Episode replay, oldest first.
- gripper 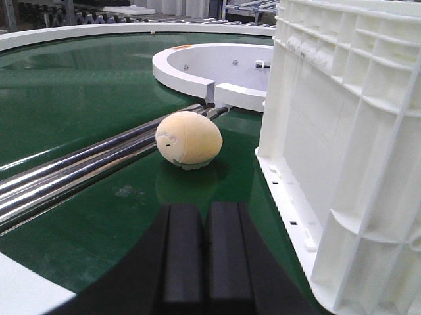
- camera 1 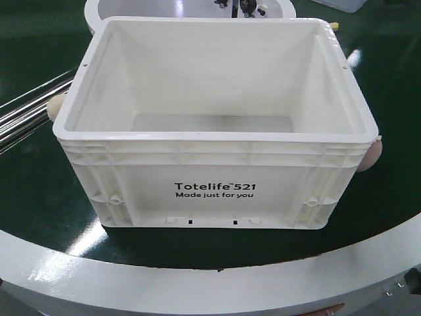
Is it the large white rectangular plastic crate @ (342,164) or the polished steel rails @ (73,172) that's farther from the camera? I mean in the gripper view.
That would be the polished steel rails.
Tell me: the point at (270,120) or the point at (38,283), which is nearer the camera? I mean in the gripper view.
The nearer one is the point at (38,283).
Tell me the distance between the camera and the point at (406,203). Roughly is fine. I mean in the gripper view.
I'd say 199 mm.
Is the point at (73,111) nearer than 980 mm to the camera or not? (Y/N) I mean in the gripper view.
Y
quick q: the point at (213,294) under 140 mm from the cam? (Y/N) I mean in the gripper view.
Y
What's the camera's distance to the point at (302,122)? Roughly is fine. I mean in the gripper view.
Maybe 343 mm.
